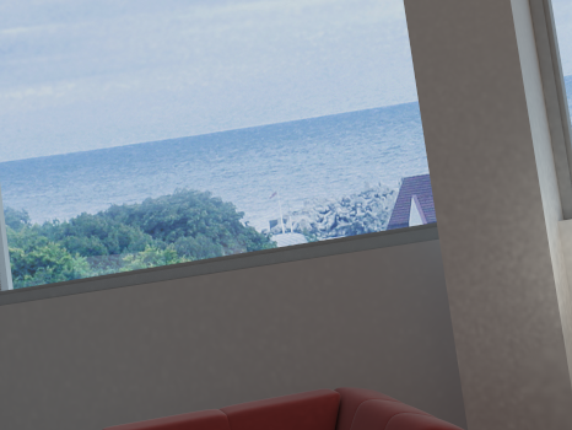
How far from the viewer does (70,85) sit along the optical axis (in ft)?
16.8

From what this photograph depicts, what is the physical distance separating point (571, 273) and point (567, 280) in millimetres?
31

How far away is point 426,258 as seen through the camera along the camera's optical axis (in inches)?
166

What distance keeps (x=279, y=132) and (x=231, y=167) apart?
275mm

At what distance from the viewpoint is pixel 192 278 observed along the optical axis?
4682 millimetres

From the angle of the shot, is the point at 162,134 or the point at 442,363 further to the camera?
the point at 162,134

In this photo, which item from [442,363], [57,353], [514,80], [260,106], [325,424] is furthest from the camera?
[57,353]

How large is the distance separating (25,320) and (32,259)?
0.99ft

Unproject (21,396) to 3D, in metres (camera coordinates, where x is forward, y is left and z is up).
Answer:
(5.10, 1.21, -0.83)

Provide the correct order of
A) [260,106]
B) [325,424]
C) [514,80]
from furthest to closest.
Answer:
1. [260,106]
2. [514,80]
3. [325,424]

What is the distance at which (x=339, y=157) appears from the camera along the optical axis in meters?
4.51

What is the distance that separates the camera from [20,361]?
510 cm

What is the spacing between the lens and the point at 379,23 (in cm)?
442

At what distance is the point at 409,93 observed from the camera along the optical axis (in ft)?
14.3

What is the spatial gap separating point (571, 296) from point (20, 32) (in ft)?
9.49

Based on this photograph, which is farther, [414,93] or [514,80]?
[414,93]

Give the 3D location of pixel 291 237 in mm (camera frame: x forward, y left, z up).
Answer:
(4612, -25, -95)

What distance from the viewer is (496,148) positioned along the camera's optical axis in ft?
12.7

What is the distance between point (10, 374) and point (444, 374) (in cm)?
211

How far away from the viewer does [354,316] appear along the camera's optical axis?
14.3 feet

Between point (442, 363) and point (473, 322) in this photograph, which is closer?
point (473, 322)

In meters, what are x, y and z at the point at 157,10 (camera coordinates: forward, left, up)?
(4.90, 0.57, 0.92)

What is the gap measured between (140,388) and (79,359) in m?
0.34
